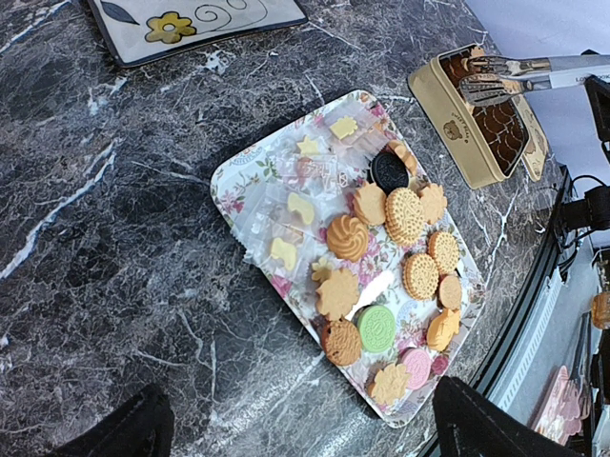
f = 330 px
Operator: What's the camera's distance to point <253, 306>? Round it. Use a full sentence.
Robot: In camera coordinates, point <253, 306> has a depth of 10 inches.
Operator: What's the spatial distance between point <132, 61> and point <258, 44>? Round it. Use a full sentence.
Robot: As the crow flies, point <132, 61> to point <258, 44> is 5 inches.
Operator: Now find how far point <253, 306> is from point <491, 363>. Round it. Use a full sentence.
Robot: distance from point <491, 363> to point <253, 306> is roughly 14 inches
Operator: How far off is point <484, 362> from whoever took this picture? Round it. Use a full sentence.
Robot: The depth of point <484, 362> is 14 inches.
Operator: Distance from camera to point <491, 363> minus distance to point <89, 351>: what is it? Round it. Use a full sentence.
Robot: Along the optical axis, point <491, 363> is offset behind point <89, 351> by 7 inches.
